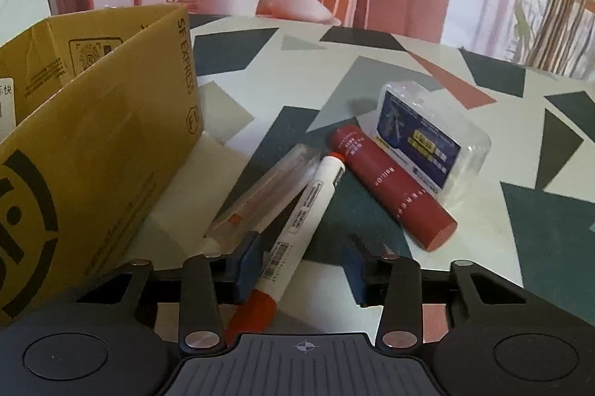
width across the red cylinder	2.4 cm.
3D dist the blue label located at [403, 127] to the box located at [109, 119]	17.1 cm.
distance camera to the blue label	20.7 cm.
